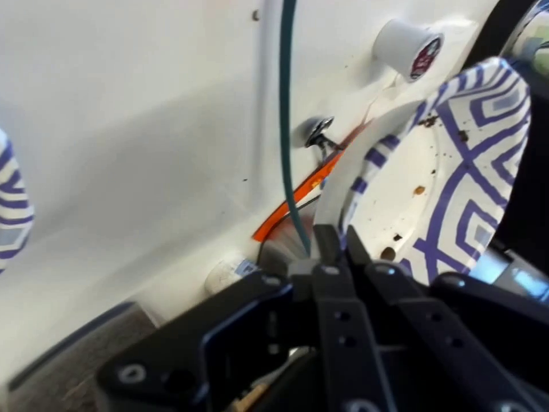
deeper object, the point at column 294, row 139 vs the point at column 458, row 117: The point at column 294, row 139.
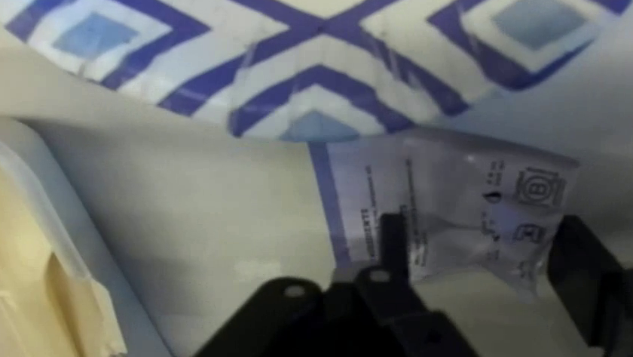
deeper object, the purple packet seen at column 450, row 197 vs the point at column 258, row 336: The purple packet seen at column 450, row 197.
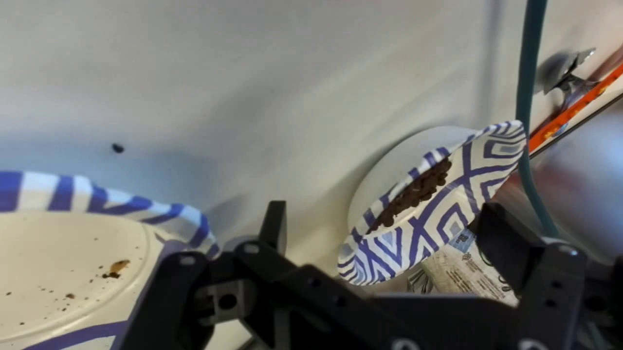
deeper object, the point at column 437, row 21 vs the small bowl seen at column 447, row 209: The small bowl seen at column 447, row 209.
